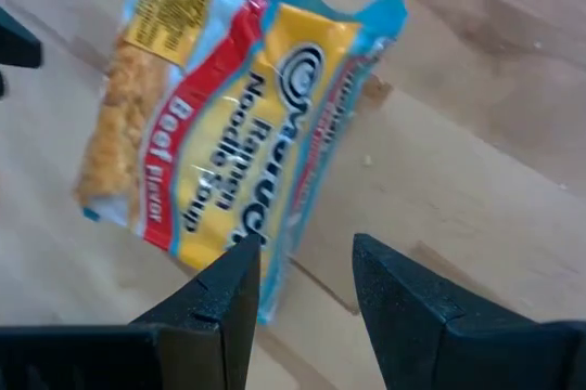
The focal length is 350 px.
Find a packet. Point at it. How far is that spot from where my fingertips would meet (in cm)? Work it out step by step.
Where the fingertips would meet: pixel (315, 254), depth ~ 10.9 cm
Packet: pixel (238, 75), depth ~ 13.8 cm
Forward = object depth - fingertip depth = 13.8 - 10.9 = 2.9 cm
Right of the fingertips ~ -2.7 cm
Down from the fingertips ~ -6.5 cm
Distance = sqrt(forward**2 + right**2 + down**2) = sqrt(2.9**2 + (-2.7)**2 + (-6.5)**2) = 7.6 cm
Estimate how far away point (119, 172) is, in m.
0.15
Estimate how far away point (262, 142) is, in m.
0.14
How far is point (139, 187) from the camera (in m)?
0.15
